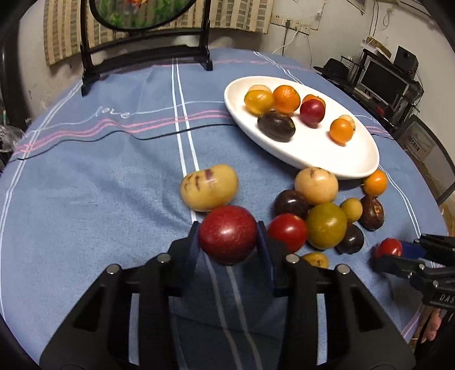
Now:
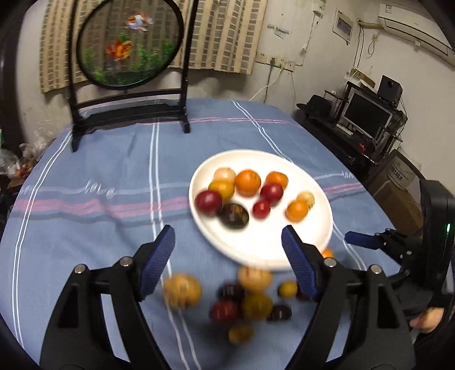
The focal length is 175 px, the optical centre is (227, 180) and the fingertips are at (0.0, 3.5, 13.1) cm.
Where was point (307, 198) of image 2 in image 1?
[349, 120]
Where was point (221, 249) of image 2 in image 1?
[271, 147]
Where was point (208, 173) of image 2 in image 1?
[242, 88]
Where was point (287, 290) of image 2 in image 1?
[353, 210]
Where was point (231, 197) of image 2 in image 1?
[270, 109]
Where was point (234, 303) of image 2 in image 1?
[298, 218]
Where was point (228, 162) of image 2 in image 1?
[262, 83]
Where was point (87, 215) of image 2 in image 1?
[96, 134]
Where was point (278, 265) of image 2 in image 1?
[341, 175]
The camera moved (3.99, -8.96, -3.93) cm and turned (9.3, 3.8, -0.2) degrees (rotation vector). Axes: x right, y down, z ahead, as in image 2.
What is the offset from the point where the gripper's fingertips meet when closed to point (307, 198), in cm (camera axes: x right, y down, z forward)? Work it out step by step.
Match in image 1: (349, 120)
Lens distortion: too large to triangulate
Depth ≈ 28.7 cm
Right of the camera ≈ 14.2 cm
Down from the camera ≈ 3.1 cm
From the fingertips = (right, down, depth) - fingertips = (14.2, 3.1, 28.7) - (0.0, 3.5, 13.1) = (14.2, -0.4, 15.6) cm
If I closed now, would that point be between the fingertips? no
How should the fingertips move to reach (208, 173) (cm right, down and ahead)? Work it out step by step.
Match in image 1: (242, 88)
Lens distortion: too large to triangulate
Depth ≈ 31.4 cm
Right of the camera = (x - centre x) * depth / focal length = (208 - 227) * 31.4 / 175 = -3.4 cm
Down from the camera = (y - centre y) * depth / focal length = (173 - 180) * 31.4 / 175 = -1.3 cm
From the fingertips = (right, down, depth) - fingertips = (-3.4, -1.3, 31.4) - (0.0, 3.5, 13.1) = (-3.4, -4.8, 18.3) cm
If I closed now, would that point be between the fingertips? no
